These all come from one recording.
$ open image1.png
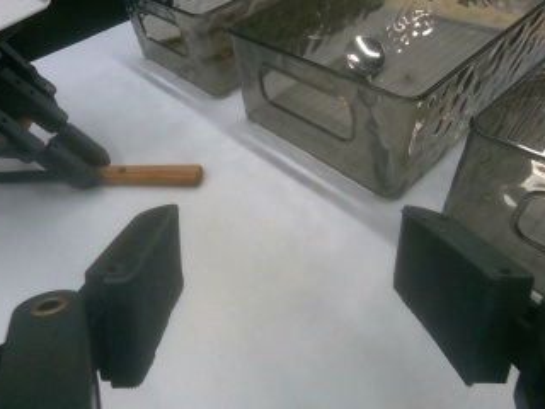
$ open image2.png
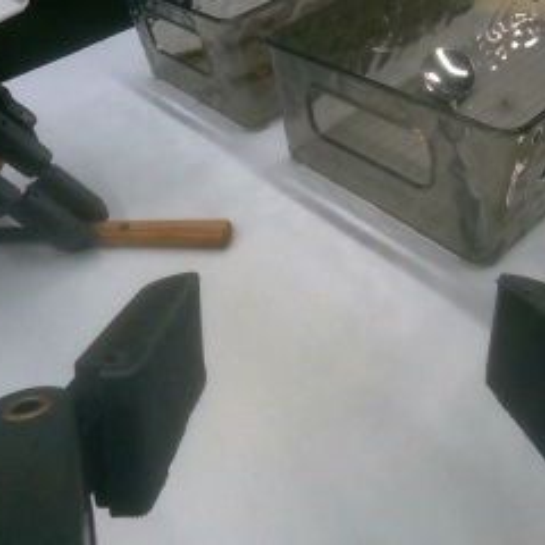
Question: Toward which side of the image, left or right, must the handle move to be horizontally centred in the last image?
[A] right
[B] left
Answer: A

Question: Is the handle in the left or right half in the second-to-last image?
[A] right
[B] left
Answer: B

